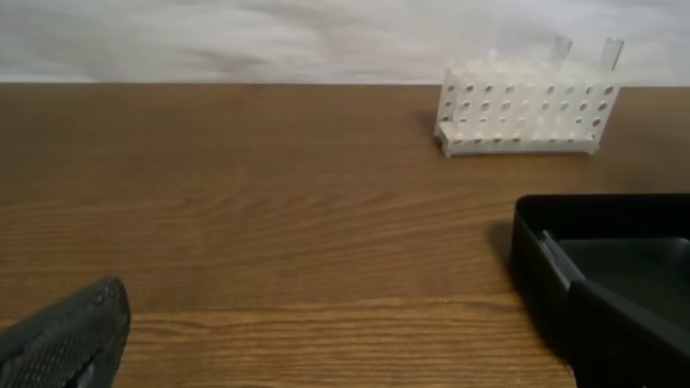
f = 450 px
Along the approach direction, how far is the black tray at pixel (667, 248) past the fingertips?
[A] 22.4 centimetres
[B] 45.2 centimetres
A
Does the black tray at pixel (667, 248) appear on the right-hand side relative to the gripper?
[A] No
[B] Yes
B
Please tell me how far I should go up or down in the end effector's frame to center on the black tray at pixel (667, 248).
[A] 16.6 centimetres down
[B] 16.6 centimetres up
A
